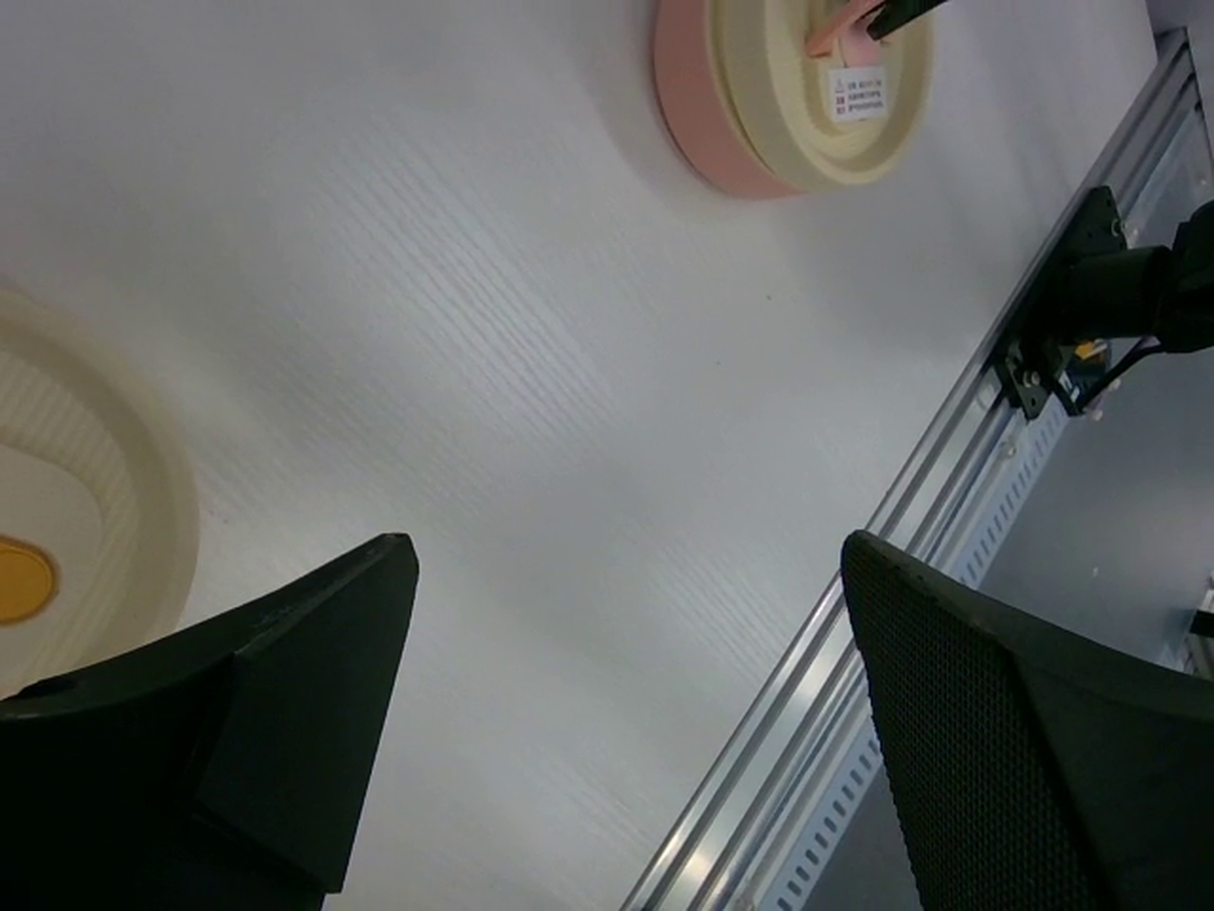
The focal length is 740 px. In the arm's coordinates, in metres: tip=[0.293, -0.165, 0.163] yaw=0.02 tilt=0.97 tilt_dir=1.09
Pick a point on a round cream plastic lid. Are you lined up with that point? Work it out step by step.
Round cream plastic lid: pixel (782, 86)
Going straight down, the gripper lands at: (391, 488)
Error right in the picture: about 0.134 m
Error up in the picture: about 0.153 m
Picture right, in the arm's axes = (cos(yaw), sin(yaw)) = (cos(0.02), sin(0.02)) = (1.000, 0.020)
Picture up, in the arm's axes = (-sin(yaw), cos(yaw)) = (-0.020, 1.000)
Move = error right * picture right + error up * picture up = 0.134 * (1.000, 0.020) + 0.153 * (-0.020, 1.000) = (0.131, 0.156) m
New position = tip + move = (0.293, -0.165) + (0.131, 0.156) = (0.424, -0.009) m
Distance to move = sqrt(0.131^2 + 0.156^2) = 0.204 m
Lined up (within 0.02 m)? 0.204 >= 0.02, so no
